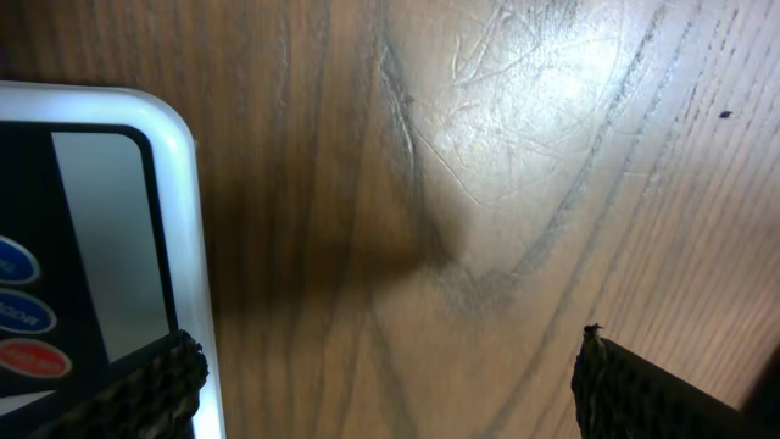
In this wrist-cam shot, is the blue button at pixel [20, 270] on the left or the right side of the fingers?
=> Left, that's it.
In this wrist-cam shot, is the scale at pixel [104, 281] on the left or the right side of the fingers?
=> Left, that's it.
Looking through the gripper camera, what's the vertical distance between the gripper's aim line and the scale in cm?
=> Just 1.9 centimeters up.
Measured only along the gripper's pointing direction, how far away from the fingertips is the scale in cm?
=> The scale: 0.5 centimeters.
